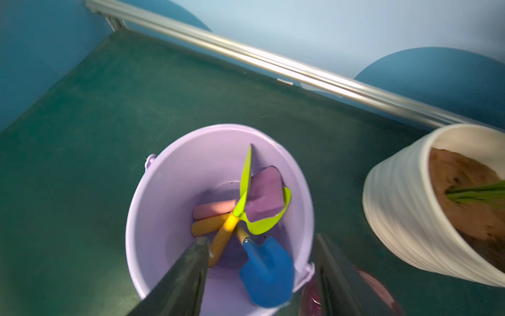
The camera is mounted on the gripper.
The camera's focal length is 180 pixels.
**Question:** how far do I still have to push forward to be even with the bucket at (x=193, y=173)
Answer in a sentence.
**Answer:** Counting only the direction the gripper points, the bucket at (x=193, y=173) is ahead of the jaw tips by 7.0 inches.

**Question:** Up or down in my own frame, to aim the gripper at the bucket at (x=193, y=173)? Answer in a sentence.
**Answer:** In gripper coordinates, pointing straight at the bucket at (x=193, y=173) requires the gripper to move down.

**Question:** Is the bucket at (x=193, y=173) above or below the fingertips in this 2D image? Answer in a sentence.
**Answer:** In the 2D image, the bucket at (x=193, y=173) is above the fingertips.

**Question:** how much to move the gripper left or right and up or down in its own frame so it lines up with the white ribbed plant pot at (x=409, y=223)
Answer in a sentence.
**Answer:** The alignment correction needed for the white ribbed plant pot at (x=409, y=223) in the end effector's frame is 9.0 inches to the right and 4.8 inches down.

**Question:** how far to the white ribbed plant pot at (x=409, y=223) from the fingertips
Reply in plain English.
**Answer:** Distance from the fingertips to the white ribbed plant pot at (x=409, y=223): 11.4 inches.

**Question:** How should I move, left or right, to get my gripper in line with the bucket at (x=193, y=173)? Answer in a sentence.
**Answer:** Horizontally, the bucket at (x=193, y=173) is offset from the gripper to the left.

